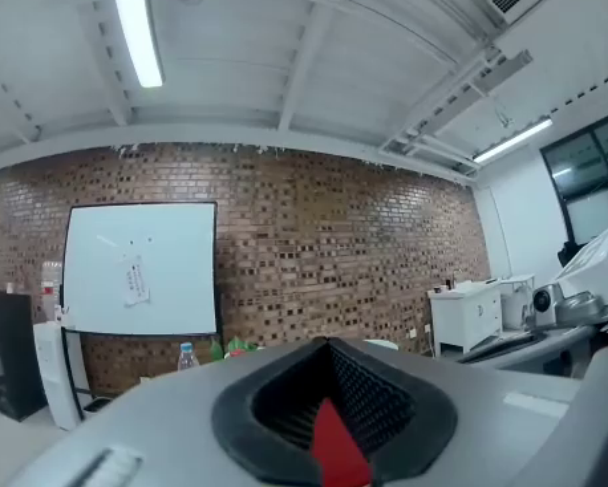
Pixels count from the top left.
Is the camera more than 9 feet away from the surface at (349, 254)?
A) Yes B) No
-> B
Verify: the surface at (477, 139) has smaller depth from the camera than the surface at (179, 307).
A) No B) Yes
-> A
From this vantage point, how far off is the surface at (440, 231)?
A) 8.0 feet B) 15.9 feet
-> A
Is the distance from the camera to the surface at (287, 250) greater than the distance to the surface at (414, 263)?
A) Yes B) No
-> B
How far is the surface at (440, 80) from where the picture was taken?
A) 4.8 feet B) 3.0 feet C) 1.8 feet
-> A
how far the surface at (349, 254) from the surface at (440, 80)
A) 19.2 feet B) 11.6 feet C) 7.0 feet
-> C
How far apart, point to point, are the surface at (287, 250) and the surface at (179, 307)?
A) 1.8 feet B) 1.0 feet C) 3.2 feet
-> C
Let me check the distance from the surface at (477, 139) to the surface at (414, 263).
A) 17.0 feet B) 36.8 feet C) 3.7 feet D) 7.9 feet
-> D
